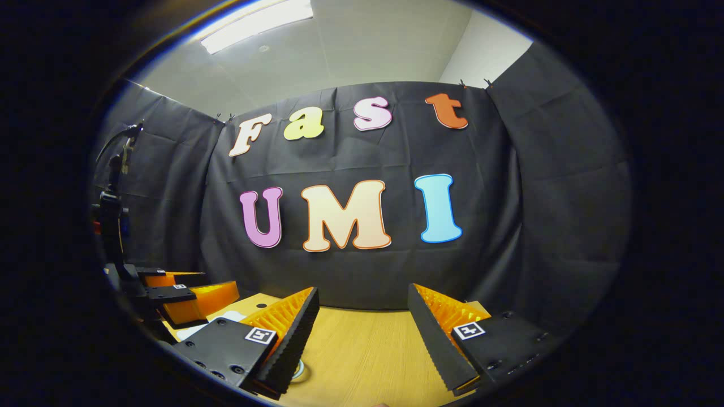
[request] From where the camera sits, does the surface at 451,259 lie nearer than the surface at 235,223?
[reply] Yes
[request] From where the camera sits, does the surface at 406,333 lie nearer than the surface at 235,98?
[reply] Yes
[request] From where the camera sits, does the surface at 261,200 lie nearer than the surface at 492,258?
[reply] No
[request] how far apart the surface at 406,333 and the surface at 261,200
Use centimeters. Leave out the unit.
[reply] 89.3
